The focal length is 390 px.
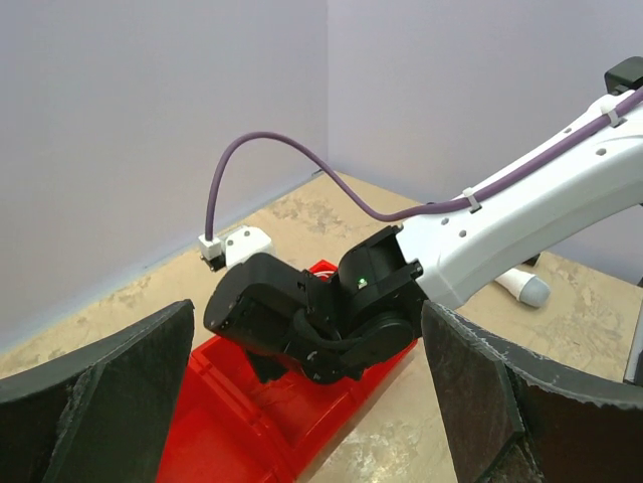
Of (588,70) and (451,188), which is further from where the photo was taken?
(451,188)

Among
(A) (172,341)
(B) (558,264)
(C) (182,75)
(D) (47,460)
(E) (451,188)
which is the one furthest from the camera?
(E) (451,188)

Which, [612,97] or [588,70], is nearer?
[612,97]

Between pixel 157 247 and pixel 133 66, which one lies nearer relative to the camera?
pixel 133 66

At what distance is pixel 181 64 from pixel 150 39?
6.2 centimetres

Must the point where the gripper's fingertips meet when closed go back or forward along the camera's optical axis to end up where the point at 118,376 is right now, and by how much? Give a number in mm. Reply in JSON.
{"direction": "back", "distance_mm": 56}

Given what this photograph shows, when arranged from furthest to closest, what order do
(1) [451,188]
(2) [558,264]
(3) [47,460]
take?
1. (1) [451,188]
2. (2) [558,264]
3. (3) [47,460]

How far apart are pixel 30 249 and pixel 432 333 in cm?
64.7

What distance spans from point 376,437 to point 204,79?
634 millimetres

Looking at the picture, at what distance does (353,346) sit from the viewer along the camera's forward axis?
0.911 feet

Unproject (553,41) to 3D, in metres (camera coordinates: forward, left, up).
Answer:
(0.626, -0.364, 0.327)

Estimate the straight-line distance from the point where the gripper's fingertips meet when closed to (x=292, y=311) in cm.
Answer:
13.8

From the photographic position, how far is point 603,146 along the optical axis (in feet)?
0.770

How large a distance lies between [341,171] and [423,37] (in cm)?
39.0

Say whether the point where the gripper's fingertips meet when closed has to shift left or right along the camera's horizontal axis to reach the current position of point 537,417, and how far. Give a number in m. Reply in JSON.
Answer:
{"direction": "right", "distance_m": 0.045}

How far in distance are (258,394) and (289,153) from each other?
0.590 m

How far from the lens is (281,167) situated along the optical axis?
928mm

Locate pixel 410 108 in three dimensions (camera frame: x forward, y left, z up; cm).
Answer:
(84.0, -17.8, 29.3)

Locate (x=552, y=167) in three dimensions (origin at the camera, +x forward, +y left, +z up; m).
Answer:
(0.249, -0.144, 0.049)

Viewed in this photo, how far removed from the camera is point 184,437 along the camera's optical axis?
1.522 ft

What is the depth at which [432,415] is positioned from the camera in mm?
490

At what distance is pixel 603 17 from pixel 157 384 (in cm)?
75.2

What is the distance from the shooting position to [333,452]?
0.453 metres

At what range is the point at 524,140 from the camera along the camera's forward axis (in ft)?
2.362

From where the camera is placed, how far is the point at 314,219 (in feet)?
2.753

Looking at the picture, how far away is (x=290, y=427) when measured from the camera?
0.473 meters

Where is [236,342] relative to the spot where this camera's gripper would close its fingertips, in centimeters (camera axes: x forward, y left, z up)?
(14.6, 6.0, -4.9)
